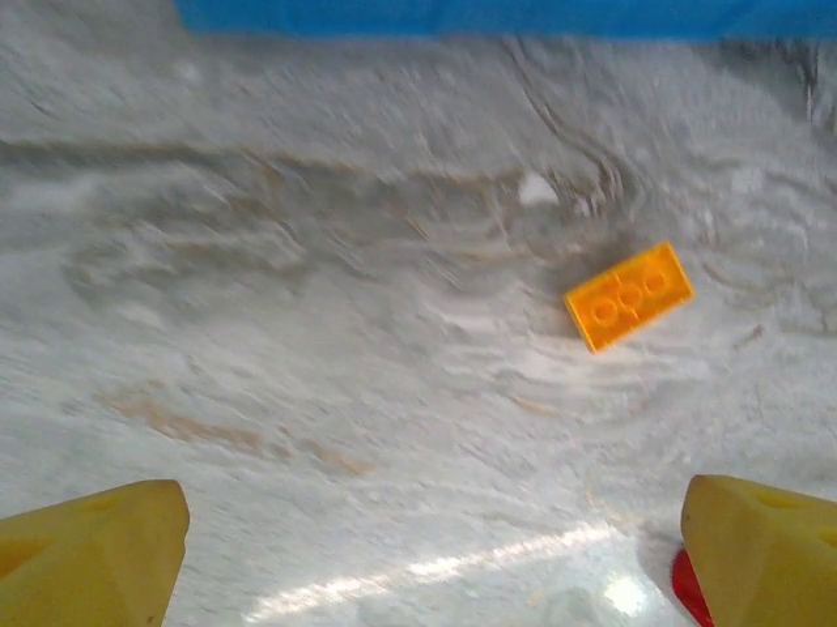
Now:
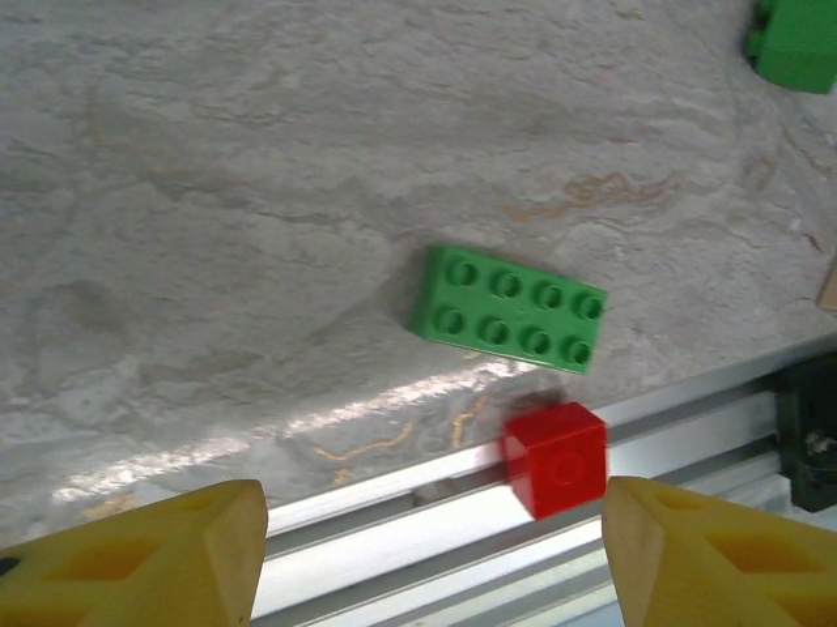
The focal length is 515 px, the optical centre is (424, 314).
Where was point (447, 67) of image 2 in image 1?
[769, 442]
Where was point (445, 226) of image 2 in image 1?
hidden
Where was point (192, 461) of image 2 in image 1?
out of view
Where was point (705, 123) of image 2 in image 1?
out of view
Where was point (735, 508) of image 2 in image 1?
on the gripper
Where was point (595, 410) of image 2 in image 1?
out of view
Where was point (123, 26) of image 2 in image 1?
[606, 436]
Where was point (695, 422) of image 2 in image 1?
out of view
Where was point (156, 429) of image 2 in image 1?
out of view
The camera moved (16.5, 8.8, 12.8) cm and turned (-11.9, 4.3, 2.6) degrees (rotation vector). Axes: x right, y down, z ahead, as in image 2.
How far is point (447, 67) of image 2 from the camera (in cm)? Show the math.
Same point in image 1: (769, 442)
Lens distortion: small
Without the rotation = (769, 442) rotated by (11.9, -4.3, -2.6) degrees = (710, 316)
Disparity in x = 710 − 447 = 263 px
Pixels from centre = 710 − 424 = 286 px
Depth = (focal length × move right − pixels from centre × move ahead) / disparity = (515 × 16.5 − 286 × 12.8) / 263 = (8497.5 − 3660.8) / 263 = 4836.7 / 263 = 18.4 cm
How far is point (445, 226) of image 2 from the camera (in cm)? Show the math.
Same point in image 1: hidden, so can't triangulate
Depth by eye ≈ 18.4 cm
